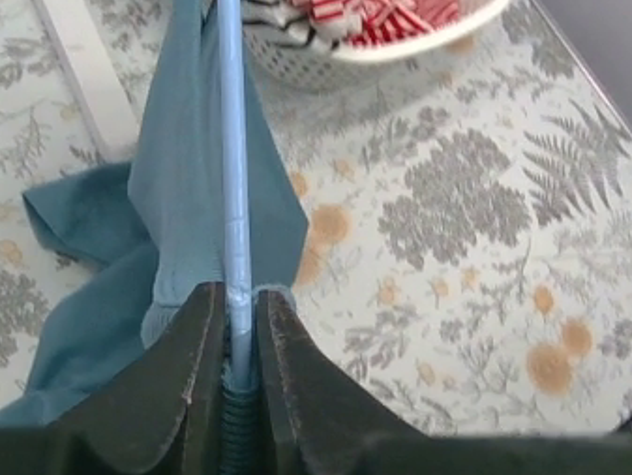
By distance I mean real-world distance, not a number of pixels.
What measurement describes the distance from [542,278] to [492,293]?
53 mm

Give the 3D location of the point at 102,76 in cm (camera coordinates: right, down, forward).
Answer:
(-15.1, -11.4, 50.5)

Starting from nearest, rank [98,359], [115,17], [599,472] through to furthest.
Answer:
[599,472]
[98,359]
[115,17]

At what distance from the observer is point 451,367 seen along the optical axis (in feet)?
1.808

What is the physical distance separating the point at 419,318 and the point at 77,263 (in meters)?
0.250

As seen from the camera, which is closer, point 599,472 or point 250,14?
point 599,472

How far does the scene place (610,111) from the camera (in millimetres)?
717

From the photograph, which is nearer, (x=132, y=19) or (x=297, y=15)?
(x=297, y=15)

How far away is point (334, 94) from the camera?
0.600 metres

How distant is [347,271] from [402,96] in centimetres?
17.1

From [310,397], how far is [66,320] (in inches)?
14.94

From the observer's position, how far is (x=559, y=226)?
63.9 centimetres

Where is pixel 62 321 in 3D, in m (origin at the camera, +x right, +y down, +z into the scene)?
(-0.154, 0.051, 0.436)

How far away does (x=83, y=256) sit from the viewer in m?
0.469

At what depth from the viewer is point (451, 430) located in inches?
20.97

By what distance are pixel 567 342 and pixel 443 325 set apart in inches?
4.34

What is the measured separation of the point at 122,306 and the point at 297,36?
20.7cm

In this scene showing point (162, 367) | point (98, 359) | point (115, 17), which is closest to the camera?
point (162, 367)

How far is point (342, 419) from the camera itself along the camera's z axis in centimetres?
8.3

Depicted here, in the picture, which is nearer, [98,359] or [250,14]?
[98,359]

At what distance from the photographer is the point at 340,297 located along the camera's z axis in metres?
0.536

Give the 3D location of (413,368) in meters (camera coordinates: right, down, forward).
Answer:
(0.069, 0.094, 0.539)

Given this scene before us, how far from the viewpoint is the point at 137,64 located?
0.541 meters
